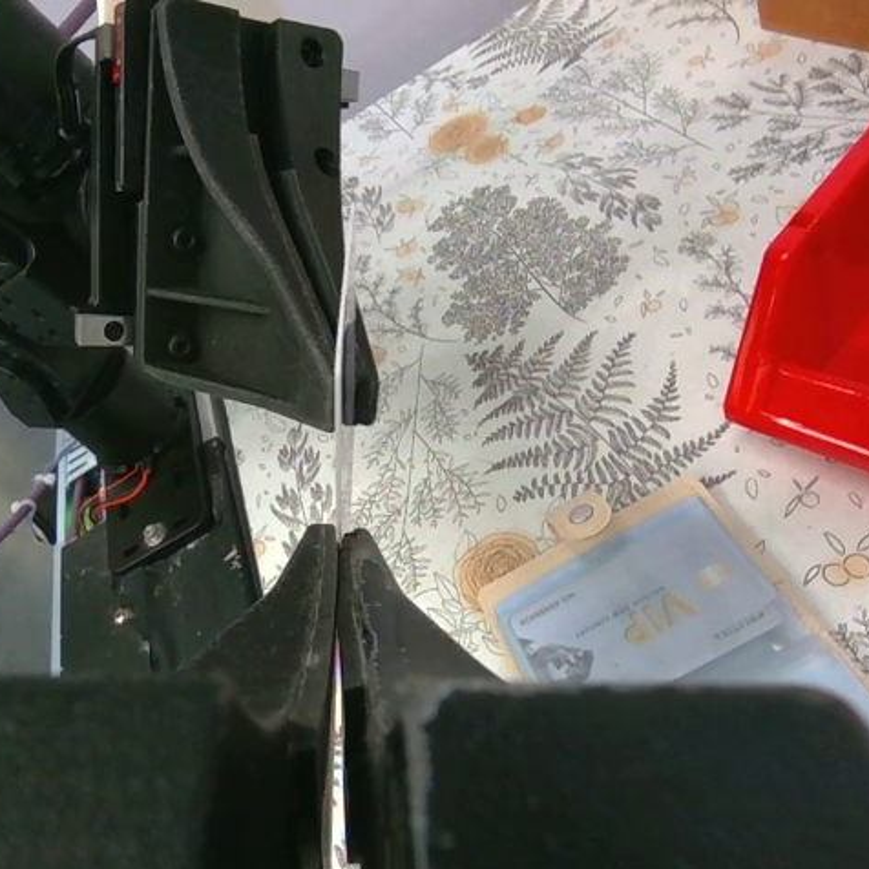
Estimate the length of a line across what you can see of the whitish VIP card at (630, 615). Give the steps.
True size ~ 9.5 cm
Edges: (522, 673), (745, 555)
Size in the image = sqrt((745 - 522)**2 + (673 - 555)**2) = 252 px
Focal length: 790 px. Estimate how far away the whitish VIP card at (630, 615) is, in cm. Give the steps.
Depth = focal length * true size / size in the image = 790 * 9.5 / 252 = 29.8 cm
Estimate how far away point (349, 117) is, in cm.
67.8
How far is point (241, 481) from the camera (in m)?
0.467
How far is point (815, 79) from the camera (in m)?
0.438
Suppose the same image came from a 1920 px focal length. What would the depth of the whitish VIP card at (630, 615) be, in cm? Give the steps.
Depth = focal length * true size / size in the image = 1920 * 9.5 / 252 = 72.4 cm
